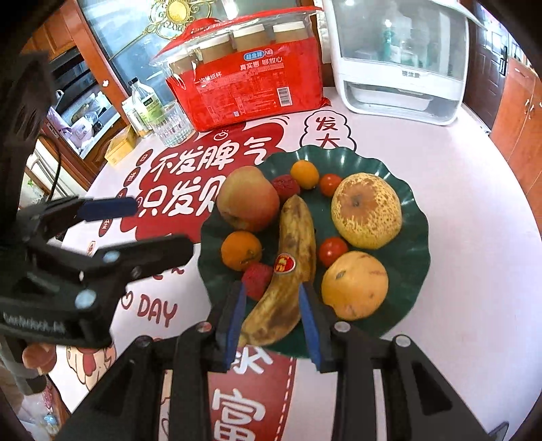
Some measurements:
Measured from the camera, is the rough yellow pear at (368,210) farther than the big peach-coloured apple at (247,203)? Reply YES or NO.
NO

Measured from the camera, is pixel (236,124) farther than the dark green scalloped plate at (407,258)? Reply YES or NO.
YES

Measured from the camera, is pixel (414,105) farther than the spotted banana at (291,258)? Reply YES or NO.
YES

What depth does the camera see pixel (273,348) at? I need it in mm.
Roughly 151 millimetres.

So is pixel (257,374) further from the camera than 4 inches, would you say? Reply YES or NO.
YES

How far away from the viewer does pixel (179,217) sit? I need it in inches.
About 11.2 inches.

